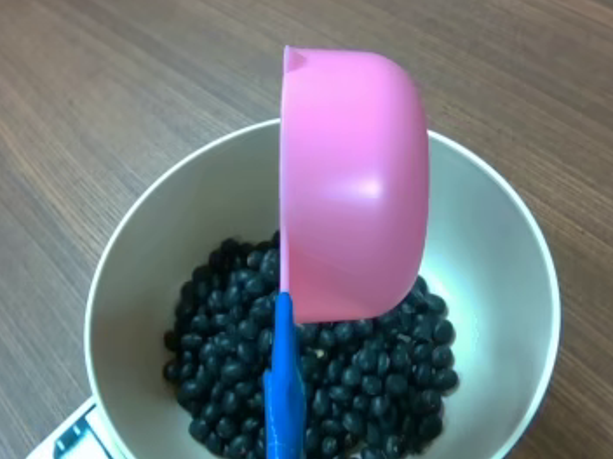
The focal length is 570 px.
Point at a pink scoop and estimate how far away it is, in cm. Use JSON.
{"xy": [356, 176], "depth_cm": 12.8}
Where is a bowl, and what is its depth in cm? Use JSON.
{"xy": [208, 202], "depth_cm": 25.2}
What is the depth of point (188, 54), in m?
0.43
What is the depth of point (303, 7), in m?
0.44
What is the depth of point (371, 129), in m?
0.13
